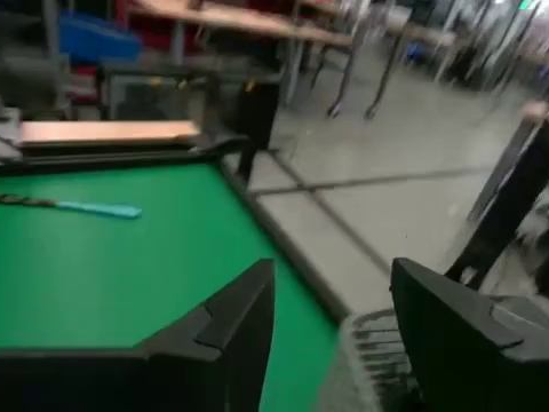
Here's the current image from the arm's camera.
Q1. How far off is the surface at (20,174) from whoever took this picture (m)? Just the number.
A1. 0.54

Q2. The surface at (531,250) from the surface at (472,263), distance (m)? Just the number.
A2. 1.08

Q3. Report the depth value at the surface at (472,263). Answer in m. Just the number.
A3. 1.58

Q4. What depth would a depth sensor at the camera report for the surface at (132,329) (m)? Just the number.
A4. 0.37

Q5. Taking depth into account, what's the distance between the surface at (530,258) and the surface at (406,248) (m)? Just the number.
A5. 0.97

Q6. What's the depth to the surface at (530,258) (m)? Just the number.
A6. 2.24

